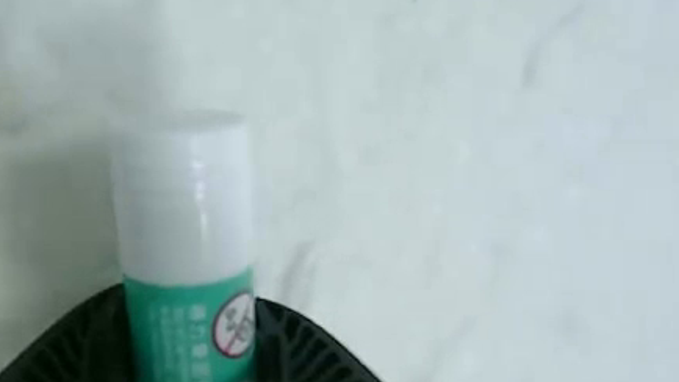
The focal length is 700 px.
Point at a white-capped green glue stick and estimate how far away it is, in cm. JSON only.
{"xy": [186, 379], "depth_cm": 12.0}
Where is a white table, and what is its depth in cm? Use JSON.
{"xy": [504, 99], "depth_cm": 15.0}
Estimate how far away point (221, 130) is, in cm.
11.2
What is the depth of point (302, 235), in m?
0.143
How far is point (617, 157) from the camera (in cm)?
15.5
